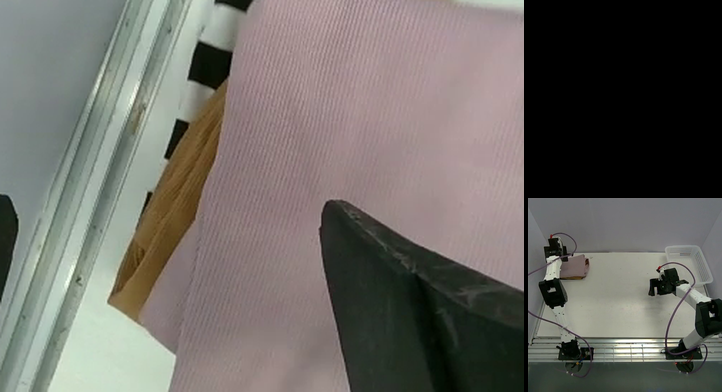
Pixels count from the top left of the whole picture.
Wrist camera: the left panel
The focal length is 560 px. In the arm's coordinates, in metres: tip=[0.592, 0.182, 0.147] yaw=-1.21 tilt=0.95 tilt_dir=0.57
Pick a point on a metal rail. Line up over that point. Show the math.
Metal rail: at (97, 188)
Where the gripper would land: (224, 199)
Gap right in the picture ≈ -0.090 m
Gap up in the picture ≈ 0.001 m
Picture right, in the arm's axes = (cos(yaw), sin(yaw)) = (cos(-1.21), sin(-1.21)) = (0.353, -0.936)
Picture up, in the arm's axes = (-sin(yaw), cos(yaw)) = (0.936, 0.353)
Move = gap right · picture right + gap up · picture up = -0.090 · (0.353, -0.936) + 0.001 · (0.936, 0.353) = (-0.031, 0.085) m
New position = tip + move = (0.592, 0.182) + (-0.031, 0.085) = (0.561, 0.267) m
Length of the move = √((-0.031)² + 0.085²) = 0.090 m
Lined up before the move (within 0.02 m)? 0.090 ≥ 0.02, so no
